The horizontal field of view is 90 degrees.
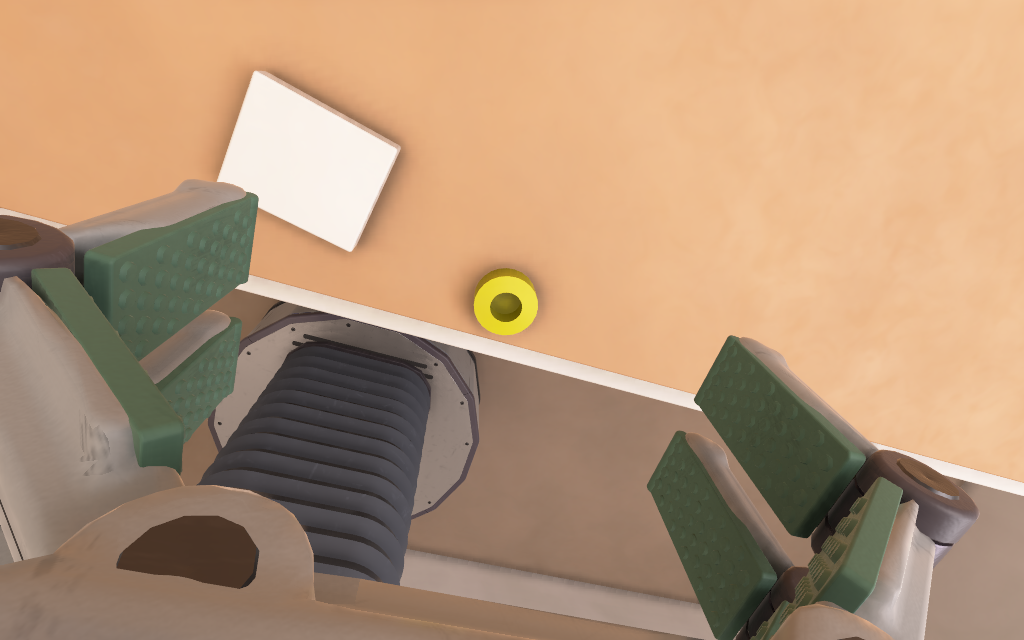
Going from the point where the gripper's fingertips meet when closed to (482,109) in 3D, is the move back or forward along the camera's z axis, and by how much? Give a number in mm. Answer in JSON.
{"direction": "forward", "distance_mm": 217}

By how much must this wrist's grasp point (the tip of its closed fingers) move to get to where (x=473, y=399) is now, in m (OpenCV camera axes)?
(-0.077, 0.165, 1.012)

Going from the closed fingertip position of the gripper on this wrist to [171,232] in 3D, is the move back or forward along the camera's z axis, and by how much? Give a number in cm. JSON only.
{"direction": "back", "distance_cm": 4.8}

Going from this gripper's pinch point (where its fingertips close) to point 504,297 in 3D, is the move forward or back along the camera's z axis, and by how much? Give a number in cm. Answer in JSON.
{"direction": "forward", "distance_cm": 26.9}

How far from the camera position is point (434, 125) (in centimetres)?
34.8

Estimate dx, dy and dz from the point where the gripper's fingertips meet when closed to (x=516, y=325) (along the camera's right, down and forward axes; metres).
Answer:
(0.011, -0.006, 0.264)

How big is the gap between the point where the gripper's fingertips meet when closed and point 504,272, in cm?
25.9

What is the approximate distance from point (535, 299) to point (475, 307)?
0.148ft

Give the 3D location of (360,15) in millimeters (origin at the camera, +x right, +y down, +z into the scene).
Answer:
(-94, -188, 320)

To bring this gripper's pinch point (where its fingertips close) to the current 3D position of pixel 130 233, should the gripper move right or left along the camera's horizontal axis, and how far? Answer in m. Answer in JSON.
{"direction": "left", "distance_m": 0.049}

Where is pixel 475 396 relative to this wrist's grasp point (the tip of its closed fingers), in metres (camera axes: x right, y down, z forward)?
(-0.078, 0.170, 1.089)

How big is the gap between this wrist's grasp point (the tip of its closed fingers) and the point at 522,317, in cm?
26.1

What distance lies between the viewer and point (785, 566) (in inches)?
4.11

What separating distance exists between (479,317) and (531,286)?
0.045 m

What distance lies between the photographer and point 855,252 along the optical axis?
0.403 meters

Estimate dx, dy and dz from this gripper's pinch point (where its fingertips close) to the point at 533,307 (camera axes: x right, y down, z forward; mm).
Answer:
(24, -20, 259)

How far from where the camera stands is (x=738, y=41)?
0.337 m

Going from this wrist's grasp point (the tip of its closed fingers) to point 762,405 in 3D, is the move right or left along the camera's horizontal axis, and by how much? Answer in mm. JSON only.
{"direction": "right", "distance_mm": 61}

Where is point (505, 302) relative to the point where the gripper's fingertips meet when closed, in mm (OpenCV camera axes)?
(2, -24, 270)

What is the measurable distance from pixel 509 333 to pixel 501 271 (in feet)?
0.157
